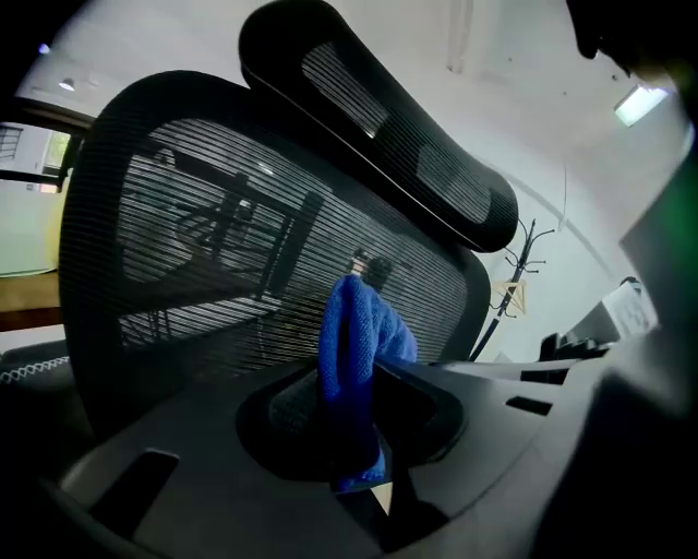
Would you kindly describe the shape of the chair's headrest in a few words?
Long, rounded and slightly curved
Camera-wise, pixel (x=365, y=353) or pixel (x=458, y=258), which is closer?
Pixel (x=365, y=353) is closer.
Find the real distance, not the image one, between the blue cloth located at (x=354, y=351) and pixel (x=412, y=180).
It's about 16.1 centimetres.
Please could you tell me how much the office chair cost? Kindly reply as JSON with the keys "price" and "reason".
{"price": null, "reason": "The photo doesn't show what the chair cost, so I can't tell."}
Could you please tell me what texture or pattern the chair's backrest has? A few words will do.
See-through mesh with fine lines
